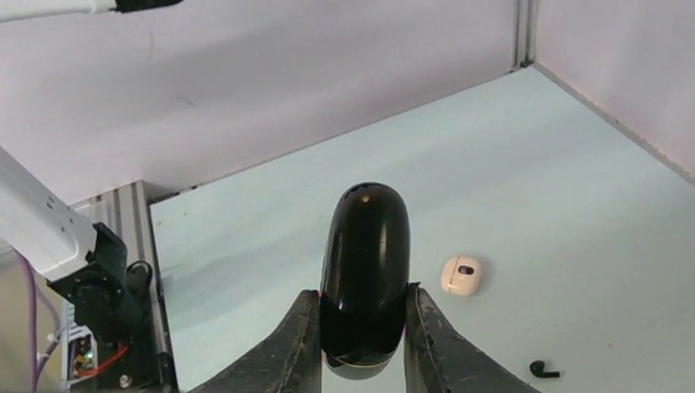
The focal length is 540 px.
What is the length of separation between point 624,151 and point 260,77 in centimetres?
57.1

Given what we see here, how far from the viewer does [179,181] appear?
37.46 inches

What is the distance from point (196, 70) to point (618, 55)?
2.069 ft

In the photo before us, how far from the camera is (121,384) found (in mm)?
615

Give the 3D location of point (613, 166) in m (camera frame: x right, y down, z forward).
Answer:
(0.377, -0.042, 0.743)

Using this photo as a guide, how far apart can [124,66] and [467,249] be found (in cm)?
55.9

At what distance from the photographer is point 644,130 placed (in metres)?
0.769

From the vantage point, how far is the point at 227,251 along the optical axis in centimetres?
75.9

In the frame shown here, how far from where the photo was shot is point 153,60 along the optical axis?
0.815m

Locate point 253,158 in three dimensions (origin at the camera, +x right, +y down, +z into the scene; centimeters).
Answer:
(-16.6, -6.7, 97.1)

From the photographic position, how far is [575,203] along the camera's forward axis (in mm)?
705

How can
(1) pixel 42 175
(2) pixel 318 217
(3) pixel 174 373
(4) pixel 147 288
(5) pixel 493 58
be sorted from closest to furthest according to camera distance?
(3) pixel 174 373 → (4) pixel 147 288 → (2) pixel 318 217 → (1) pixel 42 175 → (5) pixel 493 58

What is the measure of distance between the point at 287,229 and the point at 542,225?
0.351 meters

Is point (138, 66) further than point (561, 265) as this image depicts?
Yes

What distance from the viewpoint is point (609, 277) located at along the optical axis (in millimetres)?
609

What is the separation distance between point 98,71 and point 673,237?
0.809m

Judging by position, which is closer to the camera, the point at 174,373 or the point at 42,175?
the point at 174,373

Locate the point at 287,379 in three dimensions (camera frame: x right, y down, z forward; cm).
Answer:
(-0.9, 2.9, 8.2)

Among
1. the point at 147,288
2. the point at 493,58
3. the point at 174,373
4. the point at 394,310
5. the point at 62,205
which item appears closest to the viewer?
the point at 394,310

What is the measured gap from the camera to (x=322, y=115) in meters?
0.966

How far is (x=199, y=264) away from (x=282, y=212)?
0.140 metres

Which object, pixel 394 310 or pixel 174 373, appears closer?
pixel 394 310

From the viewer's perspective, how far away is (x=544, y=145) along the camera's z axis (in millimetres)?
802
